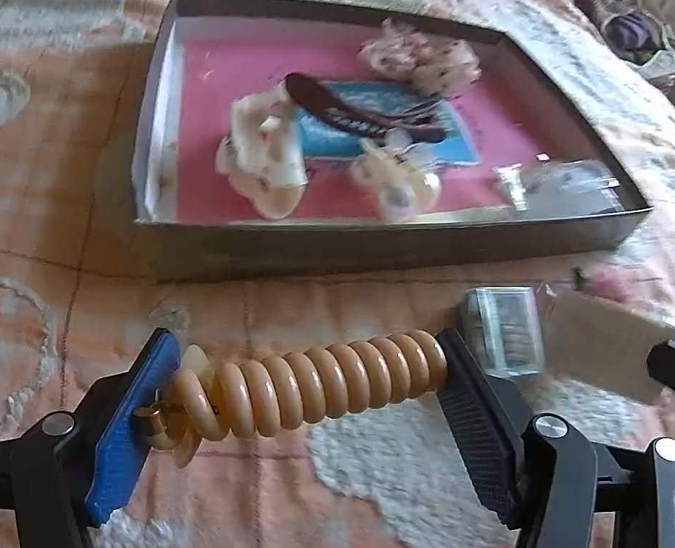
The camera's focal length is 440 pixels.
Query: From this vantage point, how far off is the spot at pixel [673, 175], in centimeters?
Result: 35.3
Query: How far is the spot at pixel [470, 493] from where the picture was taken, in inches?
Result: 6.4
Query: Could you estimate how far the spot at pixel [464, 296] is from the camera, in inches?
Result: 8.3
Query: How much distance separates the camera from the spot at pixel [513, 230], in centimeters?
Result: 20.3
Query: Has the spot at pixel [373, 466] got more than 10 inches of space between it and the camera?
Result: no
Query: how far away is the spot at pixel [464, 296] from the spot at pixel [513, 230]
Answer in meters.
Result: 0.040
